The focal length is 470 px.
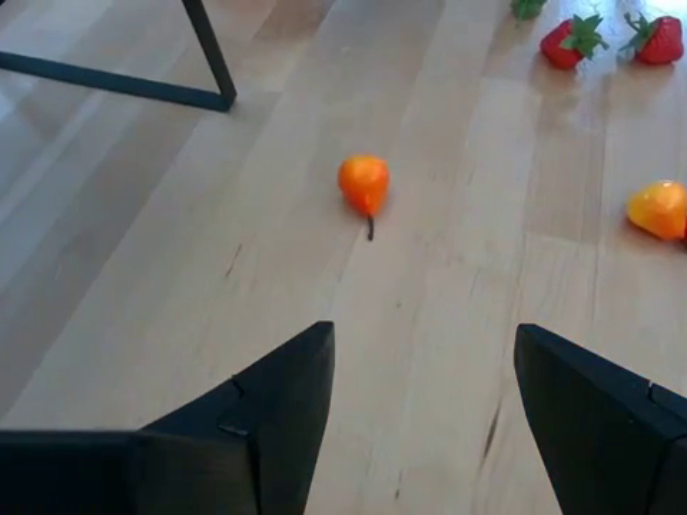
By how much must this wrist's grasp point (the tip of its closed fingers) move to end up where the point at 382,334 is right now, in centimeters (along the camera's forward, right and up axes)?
(14.3, 0.3, -2.1)

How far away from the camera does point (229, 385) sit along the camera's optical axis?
0.241 ft

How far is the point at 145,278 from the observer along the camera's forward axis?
281mm

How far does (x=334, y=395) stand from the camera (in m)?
0.24

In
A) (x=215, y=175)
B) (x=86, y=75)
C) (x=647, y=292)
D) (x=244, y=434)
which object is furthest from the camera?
(x=86, y=75)

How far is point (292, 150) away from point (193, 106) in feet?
0.29

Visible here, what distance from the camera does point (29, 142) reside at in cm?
34.5

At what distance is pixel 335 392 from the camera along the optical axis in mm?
237

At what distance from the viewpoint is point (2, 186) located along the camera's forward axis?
32.6cm

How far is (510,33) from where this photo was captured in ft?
1.21

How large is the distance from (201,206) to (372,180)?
0.11 metres

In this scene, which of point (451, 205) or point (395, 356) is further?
point (451, 205)

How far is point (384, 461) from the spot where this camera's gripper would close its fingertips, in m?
0.14

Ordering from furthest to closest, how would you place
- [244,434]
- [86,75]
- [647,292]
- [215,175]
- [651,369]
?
[86,75] → [215,175] → [647,292] → [651,369] → [244,434]

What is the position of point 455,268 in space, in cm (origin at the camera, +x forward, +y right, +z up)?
(26.6, 6.6, -0.6)

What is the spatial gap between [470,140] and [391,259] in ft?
0.36

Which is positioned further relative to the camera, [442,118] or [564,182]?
[442,118]

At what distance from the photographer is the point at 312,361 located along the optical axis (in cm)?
8.4

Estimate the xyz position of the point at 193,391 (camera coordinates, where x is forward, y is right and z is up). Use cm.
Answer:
(24.5, -7.7, -6.9)

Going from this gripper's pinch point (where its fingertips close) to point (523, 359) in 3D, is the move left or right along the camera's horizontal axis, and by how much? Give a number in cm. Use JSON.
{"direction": "right", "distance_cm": 2.0}

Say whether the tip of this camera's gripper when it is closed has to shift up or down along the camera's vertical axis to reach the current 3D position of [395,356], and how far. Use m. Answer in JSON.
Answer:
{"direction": "down", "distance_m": 0.033}

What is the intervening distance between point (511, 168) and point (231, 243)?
187mm

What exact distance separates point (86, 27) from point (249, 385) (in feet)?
1.46

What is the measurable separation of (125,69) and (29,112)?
0.07 meters

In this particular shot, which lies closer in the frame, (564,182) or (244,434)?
(244,434)

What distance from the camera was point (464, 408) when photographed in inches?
8.95

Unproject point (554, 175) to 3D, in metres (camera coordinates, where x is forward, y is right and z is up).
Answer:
(0.294, 0.139, 0.054)
